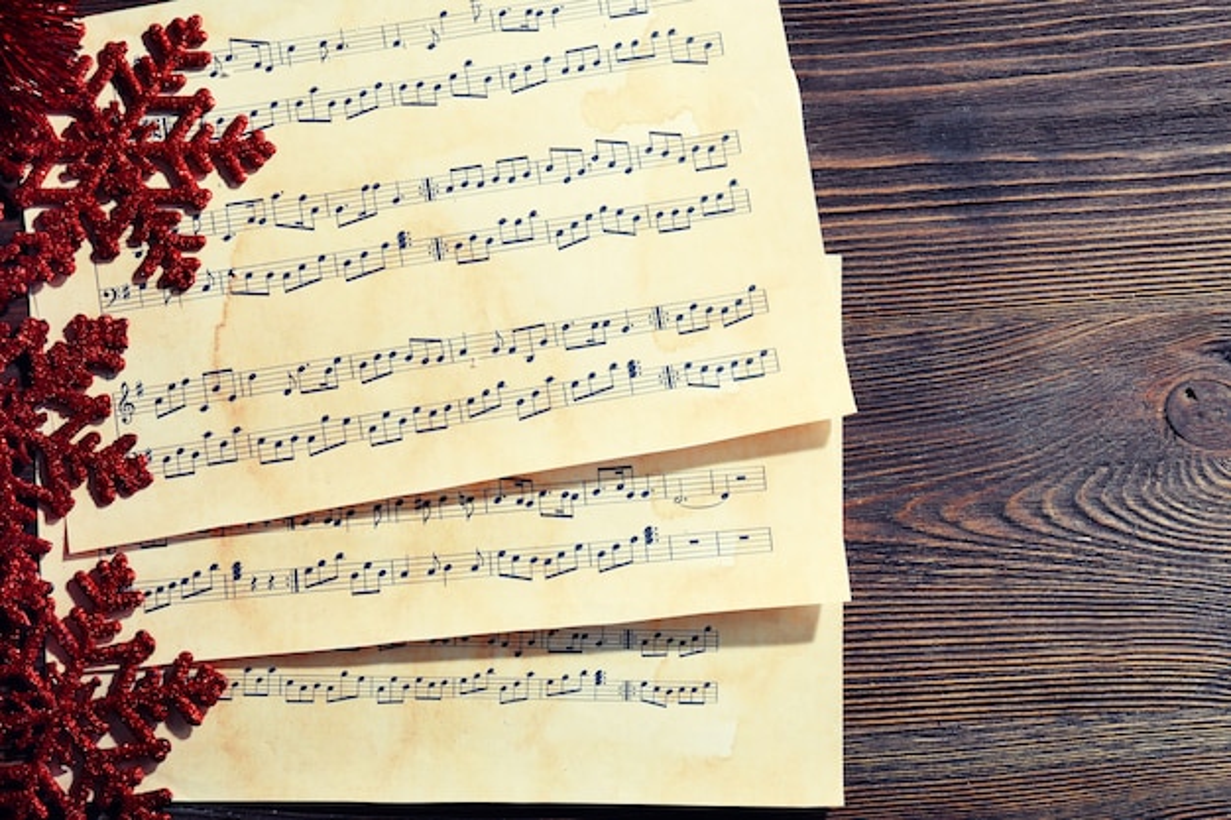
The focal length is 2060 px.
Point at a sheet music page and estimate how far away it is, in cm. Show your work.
Location: (510, 553)
Opposite edges: (61, 612), (840, 512)
Apparent size = sqrt((840 - 61)**2 + (612 - 512)**2) = 785 px
Real size ~ 20.5 cm
Distance = focal length * real size / apparent size = 2060 * 20.5 / 785 = 53.8 cm
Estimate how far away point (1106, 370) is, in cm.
55.1
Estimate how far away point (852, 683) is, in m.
0.547
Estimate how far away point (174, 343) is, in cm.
54.2
